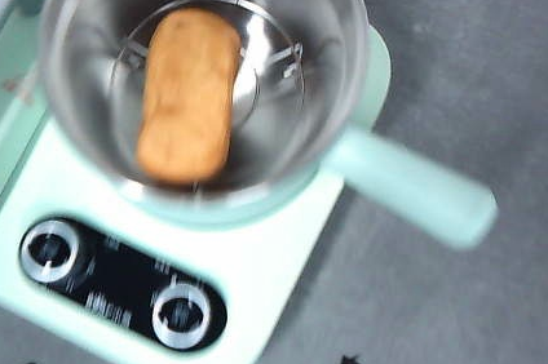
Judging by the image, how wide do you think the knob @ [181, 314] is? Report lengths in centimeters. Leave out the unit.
3.3

